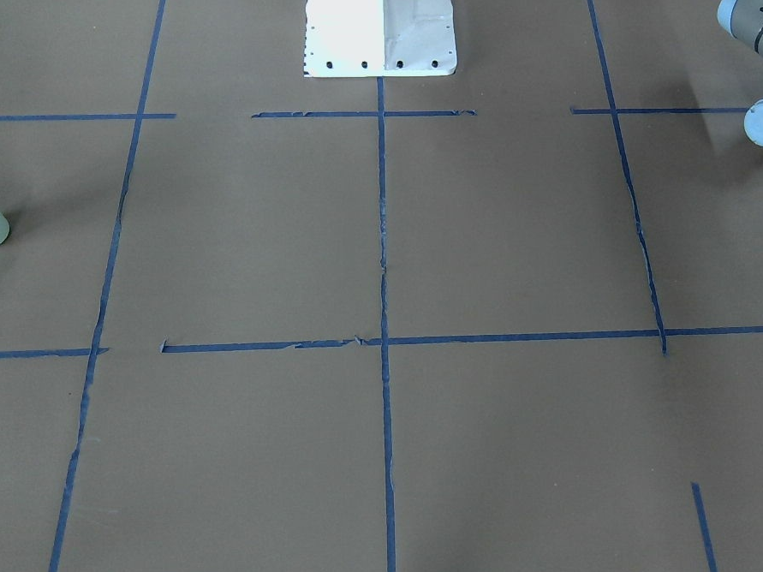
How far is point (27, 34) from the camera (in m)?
1.03
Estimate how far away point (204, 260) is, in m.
0.88
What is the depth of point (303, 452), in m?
0.78
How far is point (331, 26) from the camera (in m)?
1.06
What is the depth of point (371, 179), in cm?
94.3
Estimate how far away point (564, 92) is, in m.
1.03
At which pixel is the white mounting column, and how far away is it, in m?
(366, 17), 0.997 m
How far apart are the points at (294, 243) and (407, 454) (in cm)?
35.1
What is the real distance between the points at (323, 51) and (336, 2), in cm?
8.8
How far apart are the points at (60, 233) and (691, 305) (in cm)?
94.7
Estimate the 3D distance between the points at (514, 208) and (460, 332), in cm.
22.5
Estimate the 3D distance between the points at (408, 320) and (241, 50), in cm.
58.5
